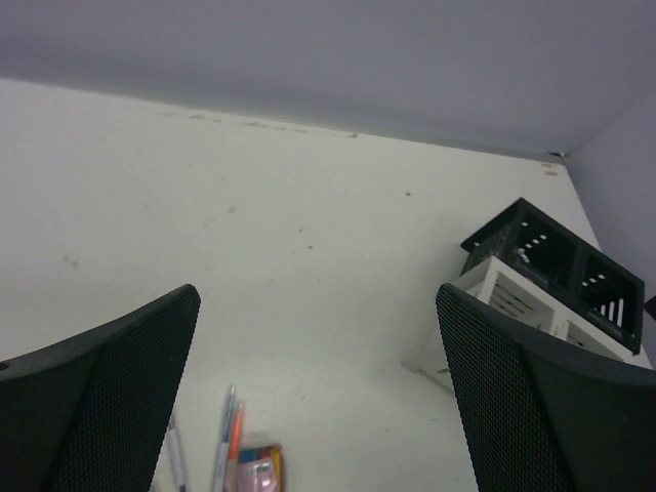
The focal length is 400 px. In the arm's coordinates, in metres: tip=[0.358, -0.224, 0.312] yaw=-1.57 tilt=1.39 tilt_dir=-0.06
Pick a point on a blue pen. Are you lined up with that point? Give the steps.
Blue pen: at (223, 446)
Spot straight below the gripper: (231, 421)
Error right in the image ≈ -0.005 m
Error up in the image ≈ -0.023 m
Image right, in the arm's axes = (cos(yaw), sin(yaw)) = (cos(-1.57), sin(-1.57)) = (0.001, -1.000)
Image up, in the arm's axes = (-sin(yaw), cos(yaw)) = (1.000, 0.001)
Move = error right * image right + error up * image up = -0.005 * (0.001, -1.000) + (-0.023) * (1.000, 0.001) = (-0.023, 0.005) m
New position = tip + move = (0.358, -0.224) + (-0.023, 0.005) = (0.335, -0.219) m
Distance to move = sqrt((-0.023)^2 + 0.005^2) = 0.024 m
Lined up (within 0.02 m)? 0.024 >= 0.02, so no
